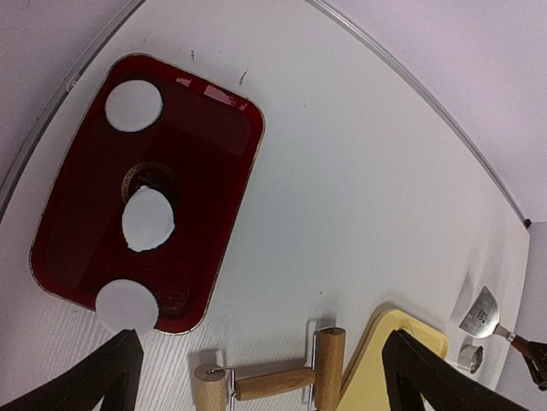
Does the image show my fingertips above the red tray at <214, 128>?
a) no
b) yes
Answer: a
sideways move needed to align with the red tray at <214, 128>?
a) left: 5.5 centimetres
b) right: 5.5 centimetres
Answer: a
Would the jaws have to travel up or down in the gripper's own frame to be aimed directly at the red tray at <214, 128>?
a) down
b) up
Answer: b
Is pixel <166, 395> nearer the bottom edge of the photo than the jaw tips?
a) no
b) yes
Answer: b
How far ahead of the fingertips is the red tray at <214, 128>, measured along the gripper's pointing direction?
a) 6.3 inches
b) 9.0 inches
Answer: b
